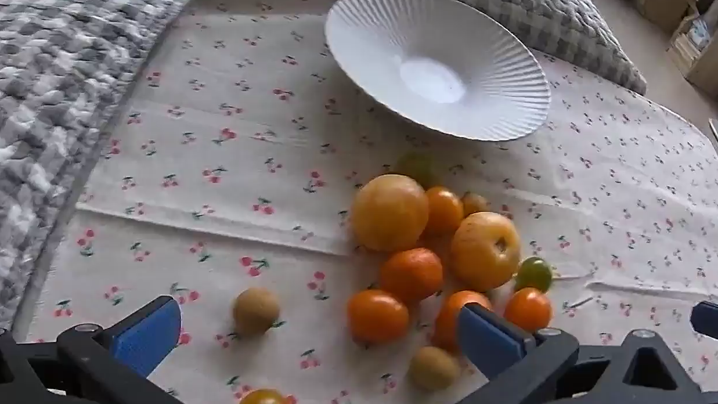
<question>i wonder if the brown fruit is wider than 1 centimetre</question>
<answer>yes</answer>
